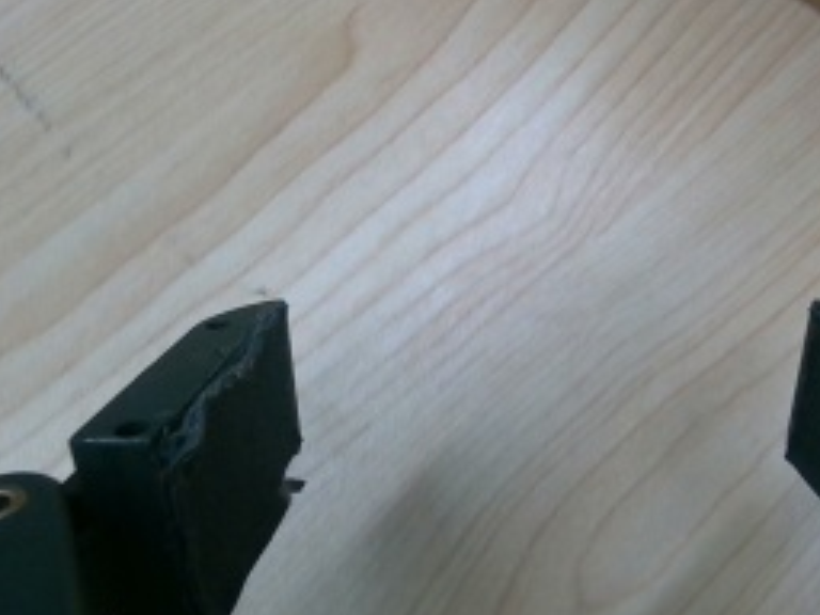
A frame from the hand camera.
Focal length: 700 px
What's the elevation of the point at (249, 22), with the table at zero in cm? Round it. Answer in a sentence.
It's 0 centimeters up.
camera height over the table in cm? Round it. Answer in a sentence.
It's 12 centimeters up.
